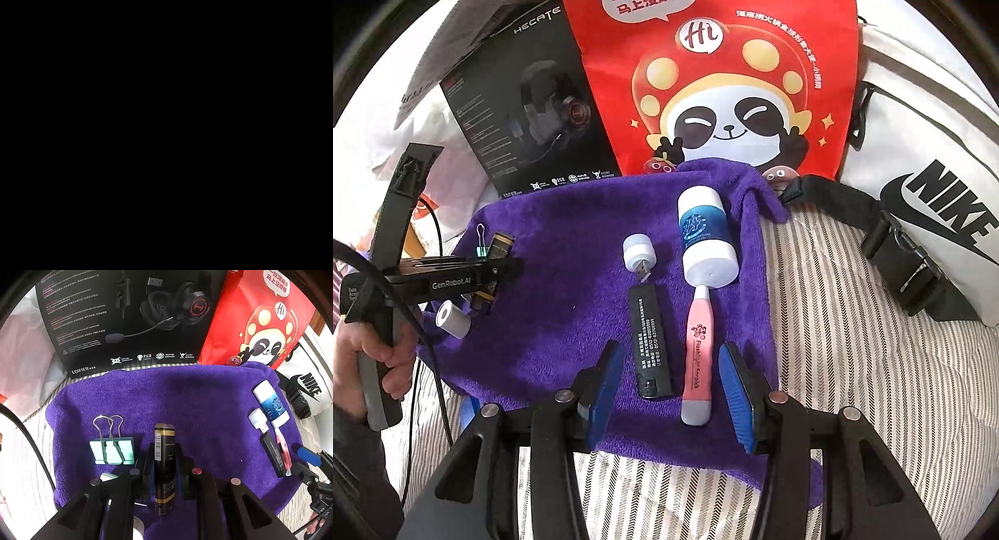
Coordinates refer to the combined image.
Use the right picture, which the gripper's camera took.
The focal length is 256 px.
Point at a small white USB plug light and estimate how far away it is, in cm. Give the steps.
Location: (639, 255)
Edge pixels: (623, 259), (654, 252)
Size in the image = sqrt((654 - 623)^2 + (259 - 252)^2) = 32 px
Physical size: about 2.3 cm
Depth = focal length * physical size / size in the image = 256 * 2.3 / 32 = 18.4 cm
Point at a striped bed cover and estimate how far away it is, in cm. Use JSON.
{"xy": [853, 353], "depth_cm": 13.5}
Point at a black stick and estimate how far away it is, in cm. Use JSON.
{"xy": [650, 345], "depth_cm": 15.0}
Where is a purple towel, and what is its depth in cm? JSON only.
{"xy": [566, 333], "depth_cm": 17.7}
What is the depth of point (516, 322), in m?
0.190
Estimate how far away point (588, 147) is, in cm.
24.0
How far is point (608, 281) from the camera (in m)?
0.196
